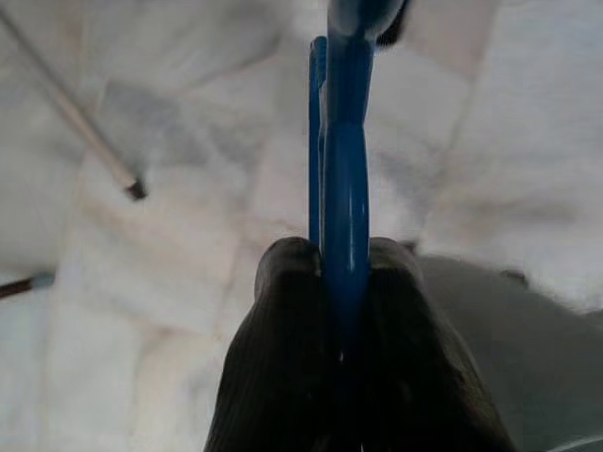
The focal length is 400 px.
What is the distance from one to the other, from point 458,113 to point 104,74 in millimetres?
555

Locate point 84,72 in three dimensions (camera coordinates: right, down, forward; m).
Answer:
(-0.339, -0.240, 0.624)

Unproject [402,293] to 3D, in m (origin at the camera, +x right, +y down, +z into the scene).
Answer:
(0.017, 0.011, 0.067)

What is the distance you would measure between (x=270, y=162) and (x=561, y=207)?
1.504 ft

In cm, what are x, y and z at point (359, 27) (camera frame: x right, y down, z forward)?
(1.0, -3.5, 7.0)

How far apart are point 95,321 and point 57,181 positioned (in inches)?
9.23

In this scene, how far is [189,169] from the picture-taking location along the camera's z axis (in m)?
0.632

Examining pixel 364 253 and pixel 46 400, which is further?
pixel 46 400

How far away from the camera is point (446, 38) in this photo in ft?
1.992

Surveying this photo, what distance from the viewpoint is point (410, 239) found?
2.044ft

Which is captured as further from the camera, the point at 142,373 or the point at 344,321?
the point at 142,373

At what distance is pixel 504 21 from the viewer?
1.980 ft

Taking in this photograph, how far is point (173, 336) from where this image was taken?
0.647 meters

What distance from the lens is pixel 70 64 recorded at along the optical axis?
623mm

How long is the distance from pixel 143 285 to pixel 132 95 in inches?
11.91

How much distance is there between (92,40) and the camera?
0.623 metres

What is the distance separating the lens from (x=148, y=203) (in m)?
0.637

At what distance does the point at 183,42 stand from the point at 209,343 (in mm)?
479

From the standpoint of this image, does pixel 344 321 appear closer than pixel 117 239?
Yes

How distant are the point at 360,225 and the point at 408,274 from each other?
13mm

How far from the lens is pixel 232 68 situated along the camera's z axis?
0.622 metres
